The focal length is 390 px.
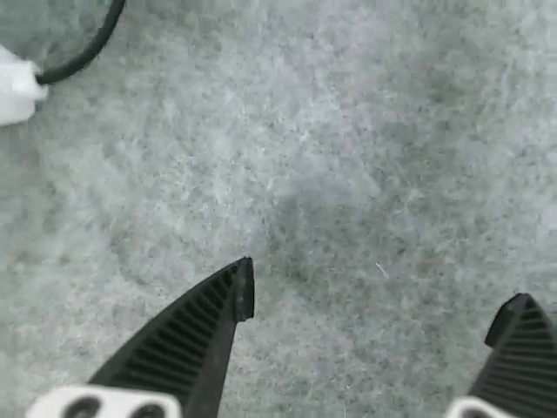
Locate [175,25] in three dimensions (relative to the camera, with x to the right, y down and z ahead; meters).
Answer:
(-0.039, -0.065, 0.138)

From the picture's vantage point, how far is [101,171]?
136 millimetres

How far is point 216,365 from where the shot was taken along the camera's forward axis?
0.307 feet

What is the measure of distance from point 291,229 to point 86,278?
0.242 feet

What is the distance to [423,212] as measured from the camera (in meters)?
0.15

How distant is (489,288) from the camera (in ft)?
0.52

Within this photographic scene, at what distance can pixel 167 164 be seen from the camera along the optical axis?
139 mm

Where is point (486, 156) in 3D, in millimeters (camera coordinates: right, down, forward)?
(79, -21, 155)

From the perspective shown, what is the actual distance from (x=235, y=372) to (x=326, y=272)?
0.164 feet

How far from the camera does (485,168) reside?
0.15 m

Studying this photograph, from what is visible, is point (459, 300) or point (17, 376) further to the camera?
point (459, 300)

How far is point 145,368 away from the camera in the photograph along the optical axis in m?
0.08

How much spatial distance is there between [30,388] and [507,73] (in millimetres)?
212

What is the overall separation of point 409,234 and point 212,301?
3.25 inches

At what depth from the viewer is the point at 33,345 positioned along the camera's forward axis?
0.444ft

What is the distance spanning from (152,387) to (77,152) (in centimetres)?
9.1

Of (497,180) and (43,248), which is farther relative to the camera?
(497,180)

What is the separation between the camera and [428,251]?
0.503 ft

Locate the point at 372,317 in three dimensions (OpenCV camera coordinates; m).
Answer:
(0.033, 0.042, 0.151)

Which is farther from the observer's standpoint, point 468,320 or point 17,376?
point 468,320

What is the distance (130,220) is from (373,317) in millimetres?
97
